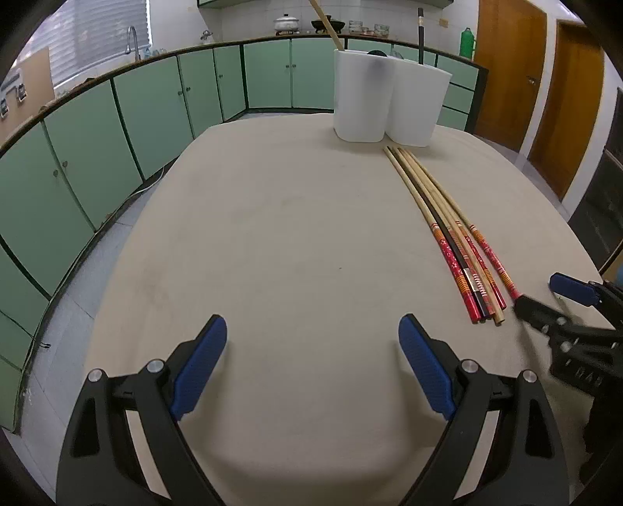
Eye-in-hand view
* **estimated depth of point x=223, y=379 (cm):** 10.8
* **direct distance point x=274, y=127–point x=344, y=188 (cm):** 20.0
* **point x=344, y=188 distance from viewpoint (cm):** 21.5
